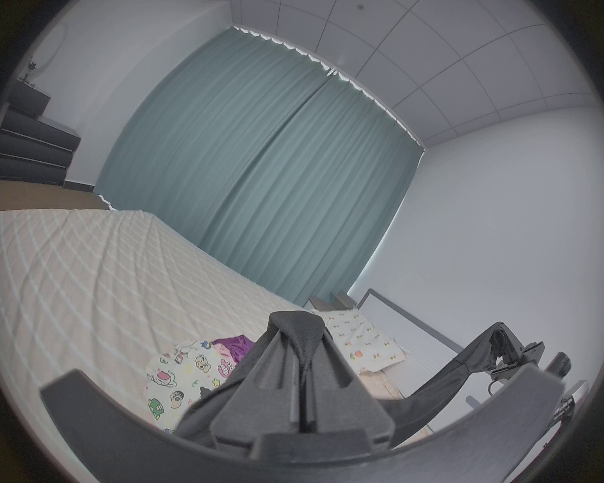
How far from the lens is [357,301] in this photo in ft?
5.082

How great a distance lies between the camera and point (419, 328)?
83.1cm

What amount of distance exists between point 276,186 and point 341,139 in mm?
902

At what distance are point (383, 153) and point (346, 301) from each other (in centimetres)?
174.0

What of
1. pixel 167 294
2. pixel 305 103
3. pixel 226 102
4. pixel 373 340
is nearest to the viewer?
pixel 167 294

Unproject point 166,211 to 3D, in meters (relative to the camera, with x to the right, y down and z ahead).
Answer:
(-1.303, -0.289, 1.283)

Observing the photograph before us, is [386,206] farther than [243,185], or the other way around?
[386,206]

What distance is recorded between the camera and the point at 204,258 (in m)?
1.020

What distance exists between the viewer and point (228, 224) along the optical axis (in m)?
1.441

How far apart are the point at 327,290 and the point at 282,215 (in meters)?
0.944

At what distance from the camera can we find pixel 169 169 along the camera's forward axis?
4.088ft

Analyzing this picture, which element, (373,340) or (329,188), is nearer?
(373,340)

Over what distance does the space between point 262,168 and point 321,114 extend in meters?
0.906

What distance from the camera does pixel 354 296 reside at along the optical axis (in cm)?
163.7

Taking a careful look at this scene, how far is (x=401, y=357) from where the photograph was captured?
784 mm

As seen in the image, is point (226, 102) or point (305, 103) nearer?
point (226, 102)

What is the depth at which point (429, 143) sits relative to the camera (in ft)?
5.410

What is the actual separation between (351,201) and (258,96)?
1510mm

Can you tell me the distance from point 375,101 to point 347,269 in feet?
7.114

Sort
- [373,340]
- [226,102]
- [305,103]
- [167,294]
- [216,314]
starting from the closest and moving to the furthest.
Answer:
[167,294] → [216,314] → [373,340] → [226,102] → [305,103]

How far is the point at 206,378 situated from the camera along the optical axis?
27.0 cm

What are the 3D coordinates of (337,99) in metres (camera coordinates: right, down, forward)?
(0.414, -1.651, 1.492)

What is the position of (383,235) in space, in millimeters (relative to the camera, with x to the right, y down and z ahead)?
(953, -78, 1775)
